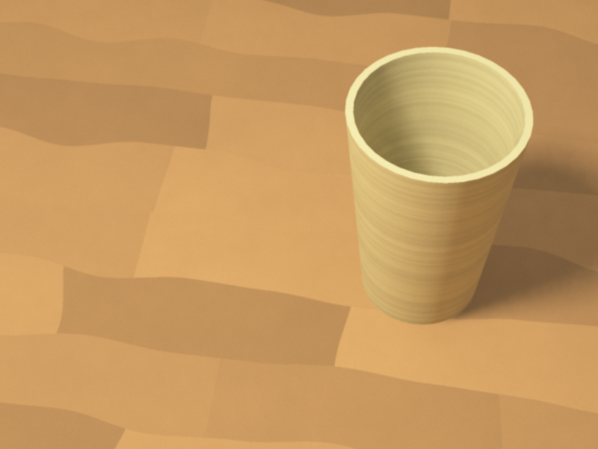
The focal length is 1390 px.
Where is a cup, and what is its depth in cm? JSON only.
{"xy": [436, 136], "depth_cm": 60.1}
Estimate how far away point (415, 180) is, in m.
0.527
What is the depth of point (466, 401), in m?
0.591
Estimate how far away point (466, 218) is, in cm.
54.8
